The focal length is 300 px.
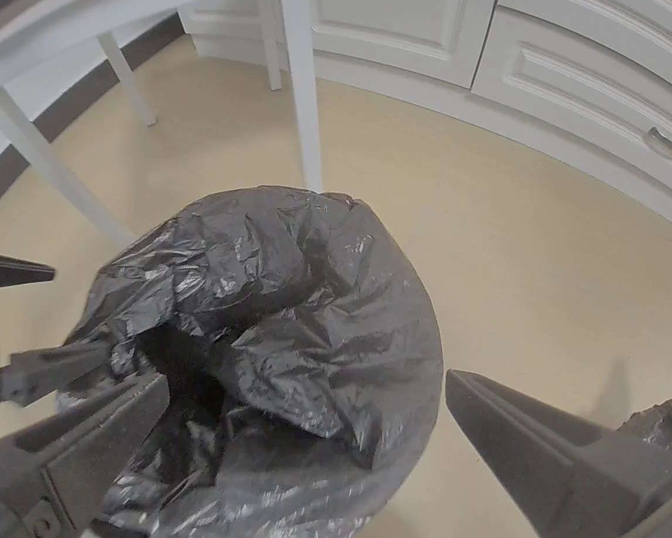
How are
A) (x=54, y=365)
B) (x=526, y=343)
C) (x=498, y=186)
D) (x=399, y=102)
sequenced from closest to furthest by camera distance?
(x=54, y=365), (x=526, y=343), (x=498, y=186), (x=399, y=102)

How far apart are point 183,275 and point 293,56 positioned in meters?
0.236

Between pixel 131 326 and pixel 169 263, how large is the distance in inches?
1.97

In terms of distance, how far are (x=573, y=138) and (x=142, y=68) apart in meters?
1.211

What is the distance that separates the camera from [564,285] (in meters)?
0.442

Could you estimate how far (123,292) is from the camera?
175 mm

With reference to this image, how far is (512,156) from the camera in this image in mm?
553

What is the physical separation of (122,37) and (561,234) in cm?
127.3

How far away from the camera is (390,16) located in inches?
17.55

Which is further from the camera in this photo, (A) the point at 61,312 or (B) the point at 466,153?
(B) the point at 466,153

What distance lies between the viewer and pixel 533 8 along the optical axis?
0.320 metres

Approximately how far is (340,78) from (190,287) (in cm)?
65.2

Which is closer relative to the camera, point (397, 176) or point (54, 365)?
point (54, 365)

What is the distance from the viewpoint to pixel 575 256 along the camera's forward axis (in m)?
0.462

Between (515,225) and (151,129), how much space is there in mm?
815

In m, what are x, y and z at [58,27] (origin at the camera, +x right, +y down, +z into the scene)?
(-0.230, -0.197, 0.137)

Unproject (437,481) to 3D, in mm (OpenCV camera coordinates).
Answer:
(131, 268, 340)

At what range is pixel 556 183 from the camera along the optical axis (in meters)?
0.525

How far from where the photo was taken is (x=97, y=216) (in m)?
0.357

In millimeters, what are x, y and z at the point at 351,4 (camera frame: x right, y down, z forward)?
(44, -501, 452)

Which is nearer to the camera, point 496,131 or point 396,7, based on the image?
point 396,7

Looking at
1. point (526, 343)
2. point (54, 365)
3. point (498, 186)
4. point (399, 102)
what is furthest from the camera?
point (399, 102)

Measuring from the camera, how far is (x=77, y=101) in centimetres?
61.7
